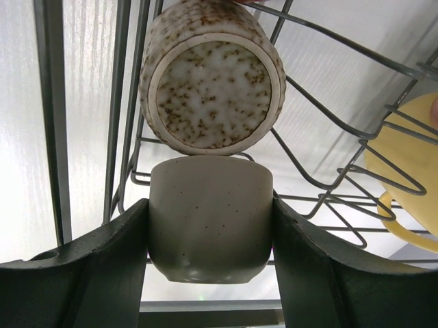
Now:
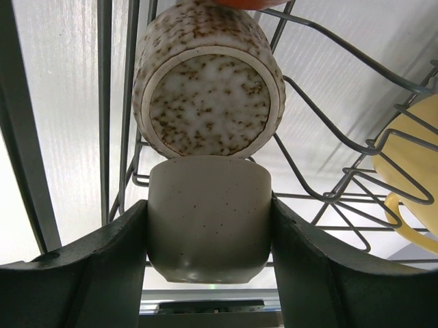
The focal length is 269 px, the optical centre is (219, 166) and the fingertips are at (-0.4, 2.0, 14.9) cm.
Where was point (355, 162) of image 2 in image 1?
[349, 163]
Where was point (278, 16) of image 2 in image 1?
[276, 15]
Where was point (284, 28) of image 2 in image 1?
[281, 28]
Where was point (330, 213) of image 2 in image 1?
[326, 213]
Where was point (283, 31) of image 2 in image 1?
[281, 31]
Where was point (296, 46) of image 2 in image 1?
[293, 48]
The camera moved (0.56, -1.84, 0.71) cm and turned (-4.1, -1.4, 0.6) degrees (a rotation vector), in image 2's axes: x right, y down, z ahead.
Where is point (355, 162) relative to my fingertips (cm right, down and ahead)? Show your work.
In image 1: (349, 163)
Lens distortion: small
With the camera's turn undone = (349, 163) rotated by (4.1, 1.4, -0.6) degrees = (358, 142)
Parallax in y = 142 - 162 = -20 px
Pixels from centre = 142 - 166 = -24 px
Depth = (focal length × move down - pixels from centre × move ahead) / parallax = (269 × (-1.84) - (-24) × 0.71) / (-20) = (-494.96 - (-17.04)) / (-20) = -477.92 / (-20) = 23.9 cm
Right of the camera = (x - centre x) × depth / focal length = (355 - 219) × 23.9 / 269 = 12.1 cm
Down from the camera = (y - centre y) × depth / focal length = (162 - 166) × 23.9 / 269 = -0.4 cm
Offset = (right, down, depth) - fingertips = (12.1, -0.4, 23.9) - (-0.4, 2.0, 14.9) = (12.5, -2.4, 9.0) cm
Would the fingertips close on that exact spot? no
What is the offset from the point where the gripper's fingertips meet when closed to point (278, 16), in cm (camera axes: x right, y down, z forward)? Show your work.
In image 1: (276, 15)
Lens distortion: small
With the camera's turn undone = (276, 15) rotated by (4.1, 1.4, -0.6) degrees = (284, -13)
Parallax in y = -13 - 16 = -29 px
Pixels from centre = -13 - 166 = -179 px
Depth = (focal length × move down - pixels from centre × move ahead) / parallax = (269 × (-1.84) - (-179) × 0.71) / (-29) = (-494.96 - (-127.09)) / (-29) = -367.87 / (-29) = 12.7 cm
Right of the camera = (x - centre x) × depth / focal length = (278 - 219) × 12.7 / 269 = 2.8 cm
Down from the camera = (y - centre y) × depth / focal length = (16 - 166) × 12.7 / 269 = -7.1 cm
Offset = (right, down, depth) - fingertips = (2.8, -7.1, 12.7) - (-0.4, 2.0, 14.9) = (3.2, -9.1, -2.2) cm
Would the fingertips close on that exact spot? no
